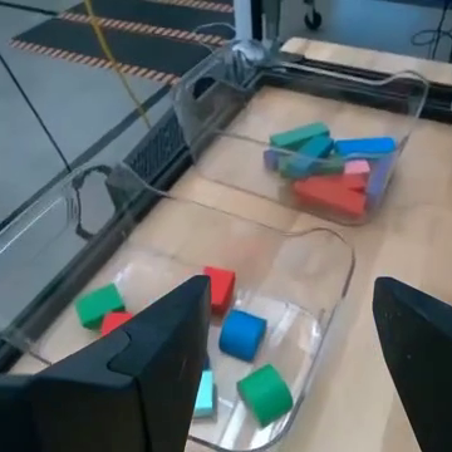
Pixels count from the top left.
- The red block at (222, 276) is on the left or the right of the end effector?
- Left
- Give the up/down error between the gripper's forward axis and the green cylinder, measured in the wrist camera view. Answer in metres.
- Down: 0.158m
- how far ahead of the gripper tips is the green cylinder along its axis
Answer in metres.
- Roughly 0.145m
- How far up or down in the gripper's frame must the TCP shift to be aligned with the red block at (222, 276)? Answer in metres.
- Down: 0.110m
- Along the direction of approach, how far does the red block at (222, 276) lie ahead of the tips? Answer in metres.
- Roughly 0.236m
